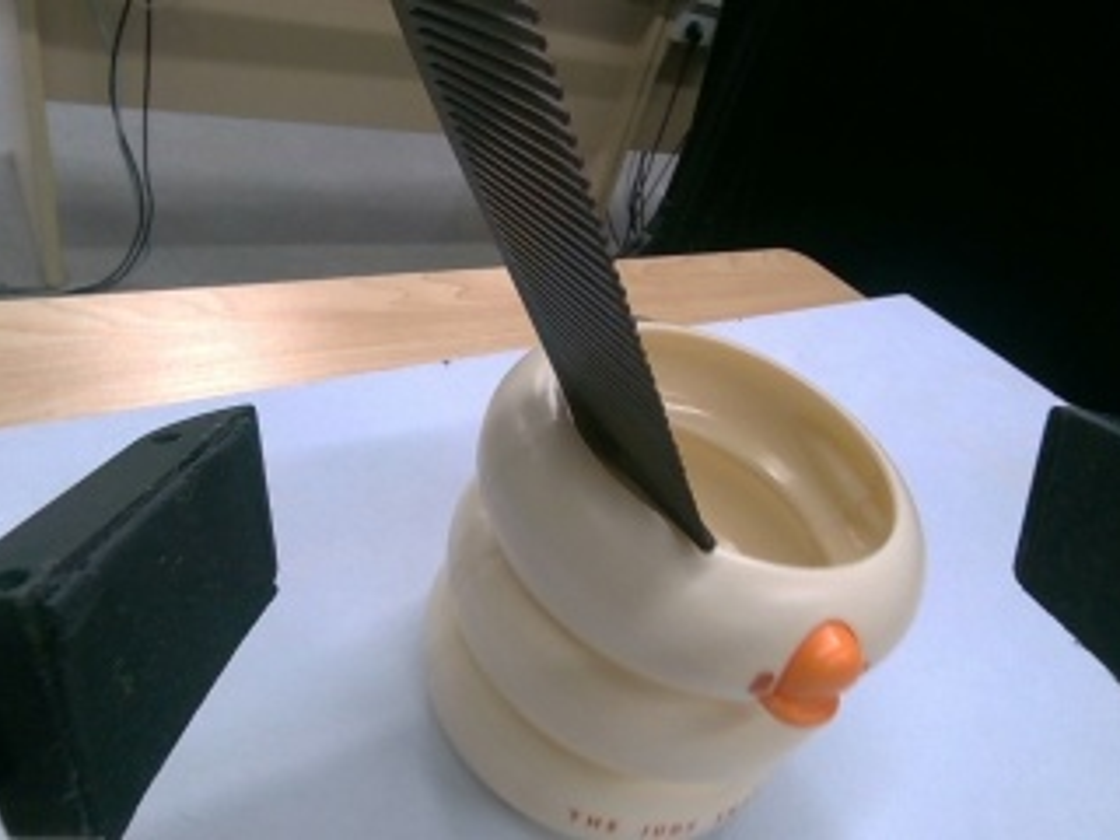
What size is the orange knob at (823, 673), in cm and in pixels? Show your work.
Real size ≈ 2.0 cm
Endpoints: (775, 714), (858, 644)
Size in the image = √((858 − 775)² + (714 − 644)²) = 109 px
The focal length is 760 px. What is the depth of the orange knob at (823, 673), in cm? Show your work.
Depth = focal length × real size / size in the image = 760 × 2.0 / 109 = 13.9 cm
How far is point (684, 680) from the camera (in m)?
0.141
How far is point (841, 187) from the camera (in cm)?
133.2
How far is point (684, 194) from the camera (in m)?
1.488
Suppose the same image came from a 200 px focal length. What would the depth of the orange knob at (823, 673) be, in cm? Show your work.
Depth = focal length × real size / size in the image = 200 × 2.0 / 109 = 3.7 cm
